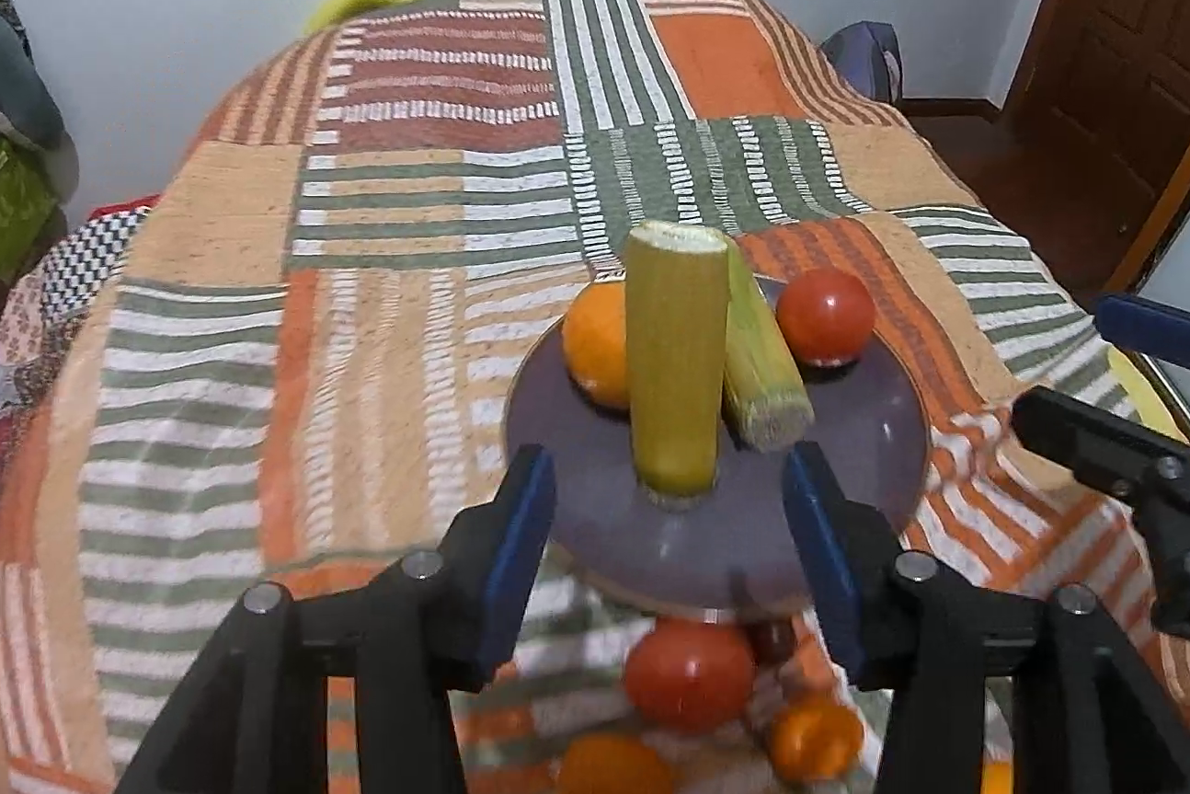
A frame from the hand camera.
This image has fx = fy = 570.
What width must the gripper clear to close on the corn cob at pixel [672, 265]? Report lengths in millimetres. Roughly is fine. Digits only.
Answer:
35
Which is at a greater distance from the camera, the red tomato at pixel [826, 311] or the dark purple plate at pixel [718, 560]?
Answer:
red tomato
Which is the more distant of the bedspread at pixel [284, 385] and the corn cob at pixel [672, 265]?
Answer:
bedspread
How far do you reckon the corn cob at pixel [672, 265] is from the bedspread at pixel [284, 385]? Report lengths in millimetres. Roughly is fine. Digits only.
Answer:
231
